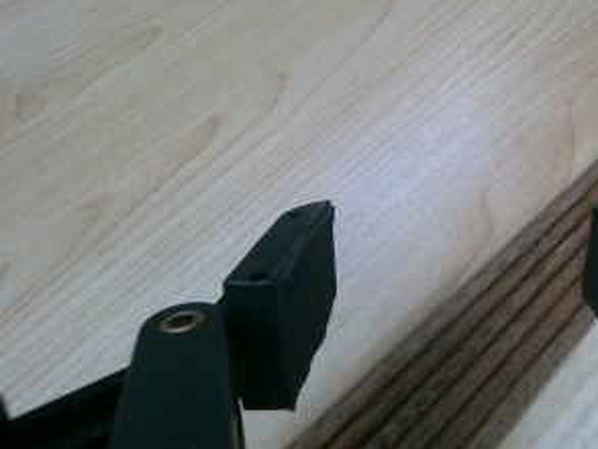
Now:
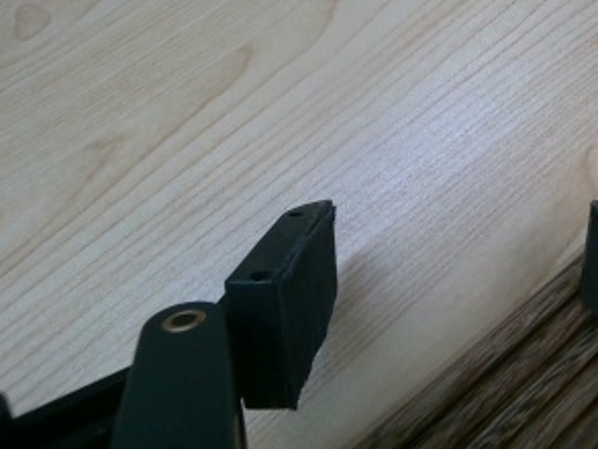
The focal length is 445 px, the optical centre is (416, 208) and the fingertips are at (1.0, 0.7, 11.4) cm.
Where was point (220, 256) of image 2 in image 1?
[196, 288]
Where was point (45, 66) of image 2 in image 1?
[43, 141]
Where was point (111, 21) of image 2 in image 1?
[98, 102]
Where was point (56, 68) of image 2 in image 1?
[52, 143]
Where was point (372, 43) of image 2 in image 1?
[315, 112]
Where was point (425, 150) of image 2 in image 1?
[358, 195]
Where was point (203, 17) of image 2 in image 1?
[175, 96]
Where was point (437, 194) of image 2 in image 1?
[368, 230]
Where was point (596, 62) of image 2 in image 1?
[492, 119]
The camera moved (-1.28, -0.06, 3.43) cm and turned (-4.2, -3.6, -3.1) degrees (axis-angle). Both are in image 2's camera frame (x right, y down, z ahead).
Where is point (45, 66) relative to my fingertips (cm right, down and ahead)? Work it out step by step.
In image 1: (43, 141)
Lens distortion: small
Without the rotation = (43, 141) rotated by (4.2, 3.6, 3.1) degrees = (88, 93)
Disparity in x = 88 - 45 = 43 px
Pixels from centre = 88 - 416 = -328 px
Depth = (focal length × move right - pixels from centre × move ahead) / disparity = (445 × (-1.28) - (-328) × 3.43) / 43 = (-569.6 - (-1125.04)) / 43 = 555.44 / 43 = 12.9 cm
Right of the camera ≈ -10.9 cm
Down from the camera ≈ -4.2 cm
Offset = (right, down, depth) - fingertips = (-10.9, -4.2, 12.9) - (1.0, 0.7, 11.4) = (-11.9, -4.9, 1.5) cm
Is that point where the fingertips would close? no
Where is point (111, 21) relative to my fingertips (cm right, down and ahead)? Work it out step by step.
In image 1: (98, 102)
Lens distortion: small
Without the rotation = (98, 102) rotated by (4.2, 3.6, 3.1) degrees = (139, 56)
Disparity in y = 56 - 21 = 35 px
Pixels from centre = 56 - 208 = -152 px
Depth = (focal length × move down - pixels from centre × move ahead) / disparity = (445 × (-0.06) - (-152) × 3.43) / 35 = (-26.7 - (-521.36)) / 35 = 494.66 / 35 = 14.1 cm
Right of the camera ≈ -9.8 cm
Down from the camera ≈ -6.0 cm
Offset = (right, down, depth) - fingertips = (-9.8, -6.0, 14.1) - (1.0, 0.7, 11.4) = (-10.8, -6.7, 2.7) cm
Is that point where the fingertips would close? no
